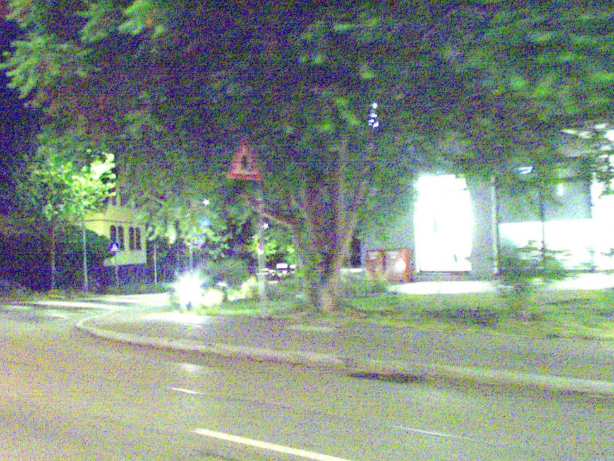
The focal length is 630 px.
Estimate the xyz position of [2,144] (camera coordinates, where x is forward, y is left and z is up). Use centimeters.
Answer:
(2855, 1464, 408)

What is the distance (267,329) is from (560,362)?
4.40 metres

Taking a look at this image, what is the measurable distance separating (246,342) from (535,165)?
22.2ft

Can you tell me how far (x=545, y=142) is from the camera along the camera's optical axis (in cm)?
1092

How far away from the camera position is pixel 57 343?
10399 mm

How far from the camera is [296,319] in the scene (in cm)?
1147

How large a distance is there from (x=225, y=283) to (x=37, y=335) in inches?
351

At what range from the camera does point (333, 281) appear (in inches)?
467

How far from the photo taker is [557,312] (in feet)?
38.4

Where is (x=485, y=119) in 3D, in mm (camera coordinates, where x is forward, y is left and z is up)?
(11694, -3001, 1847)

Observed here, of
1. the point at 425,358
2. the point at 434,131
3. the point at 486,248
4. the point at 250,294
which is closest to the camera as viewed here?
the point at 425,358

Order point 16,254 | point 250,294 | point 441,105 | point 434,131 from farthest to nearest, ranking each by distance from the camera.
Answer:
1. point 16,254
2. point 250,294
3. point 441,105
4. point 434,131

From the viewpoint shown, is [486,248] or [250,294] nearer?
[250,294]

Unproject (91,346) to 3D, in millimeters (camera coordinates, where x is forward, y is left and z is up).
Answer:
(10011, 3555, -1876)

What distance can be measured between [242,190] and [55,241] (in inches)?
876

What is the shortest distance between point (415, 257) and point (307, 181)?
517 inches

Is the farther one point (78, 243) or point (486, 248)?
point (78, 243)

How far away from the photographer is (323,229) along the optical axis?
1231 cm

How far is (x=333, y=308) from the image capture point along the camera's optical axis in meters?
11.9

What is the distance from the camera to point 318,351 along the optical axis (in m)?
8.62

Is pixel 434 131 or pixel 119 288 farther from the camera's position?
pixel 119 288

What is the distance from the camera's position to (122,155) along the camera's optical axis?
38.9 feet

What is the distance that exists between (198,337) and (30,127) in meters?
23.3
